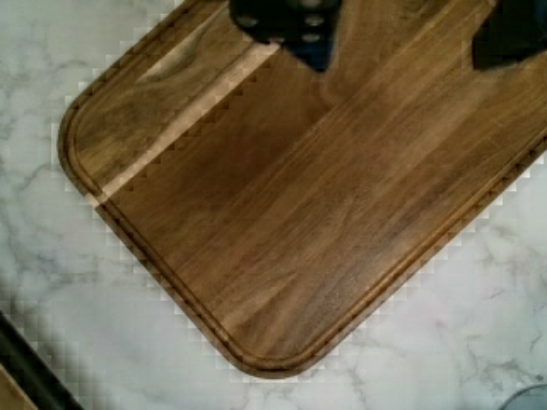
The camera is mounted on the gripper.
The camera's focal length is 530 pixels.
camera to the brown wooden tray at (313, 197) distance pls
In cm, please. 45.1
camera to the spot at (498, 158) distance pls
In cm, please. 44.3
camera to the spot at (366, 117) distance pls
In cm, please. 45.4
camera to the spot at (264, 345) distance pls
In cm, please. 44.0
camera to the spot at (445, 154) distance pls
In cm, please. 44.6
